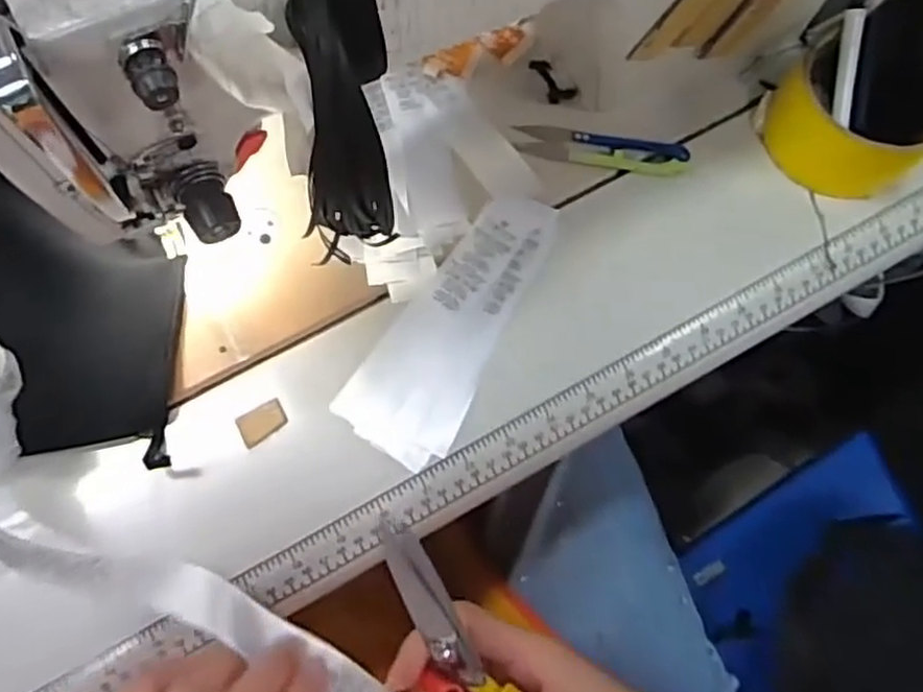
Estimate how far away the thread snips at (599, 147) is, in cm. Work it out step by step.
Opposite edges: (514, 138), (688, 163)
Real size ≈ 10.7 cm
Size in the image = √((688 − 514)² + (163 − 138)²) = 176 px
Focal length ≈ 740 px
Distance from the camera = focal length × real size ÷ size in the image = 740 × 10.7 ÷ 176 = 45.0 cm
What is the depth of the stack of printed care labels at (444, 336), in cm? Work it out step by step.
Opposite edges: (554, 209), (372, 445)
Real size ≈ 17.1 cm
Size in the image = √((554 − 372)² + (445 − 209)²) = 298 px
Distance from the camera = focal length × real size ÷ size in the image = 740 × 17.1 ÷ 298 = 42.5 cm
